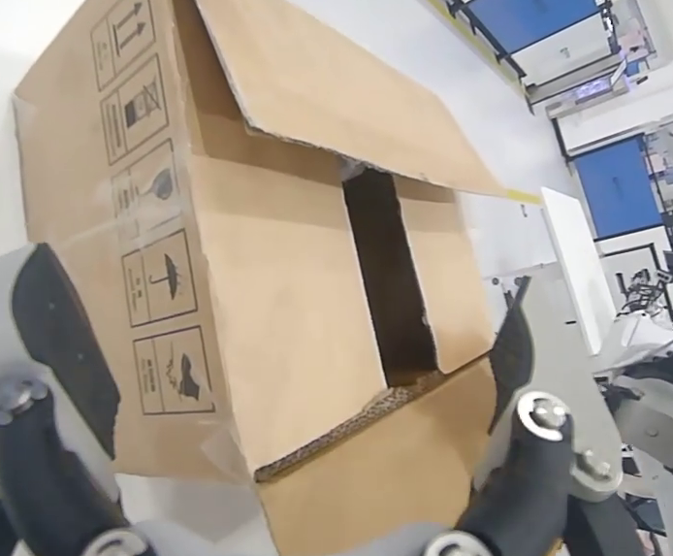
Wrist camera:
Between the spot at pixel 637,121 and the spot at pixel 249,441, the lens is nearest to the spot at pixel 249,441.
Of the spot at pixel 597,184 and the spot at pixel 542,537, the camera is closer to the spot at pixel 542,537.
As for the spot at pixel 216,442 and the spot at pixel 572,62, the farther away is the spot at pixel 572,62.
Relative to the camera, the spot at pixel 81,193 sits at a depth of twenty-two centimetres.
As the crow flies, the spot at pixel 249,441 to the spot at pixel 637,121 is six hundred eleven centimetres.
